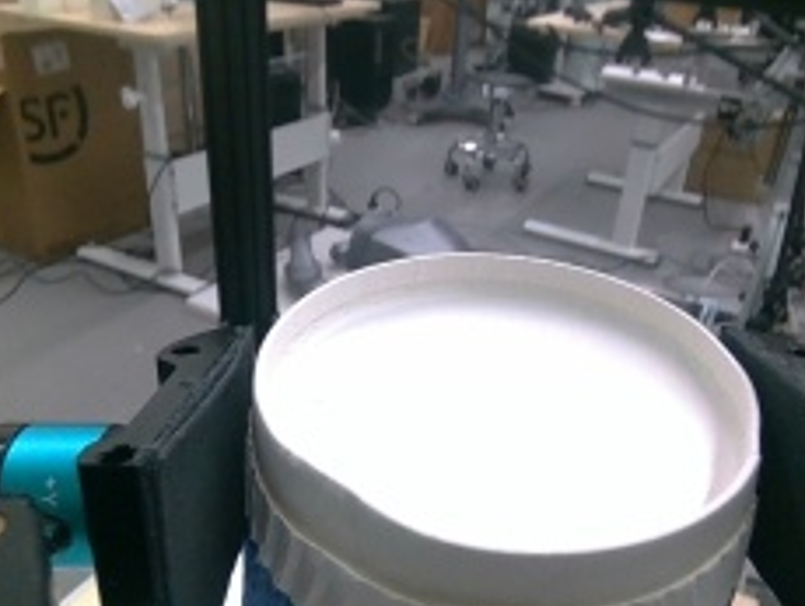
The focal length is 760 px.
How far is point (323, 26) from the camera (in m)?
2.51
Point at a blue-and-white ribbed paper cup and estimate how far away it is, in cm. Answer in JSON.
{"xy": [502, 478], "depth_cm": 8.4}
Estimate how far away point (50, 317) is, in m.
2.05
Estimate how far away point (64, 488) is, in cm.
8.1
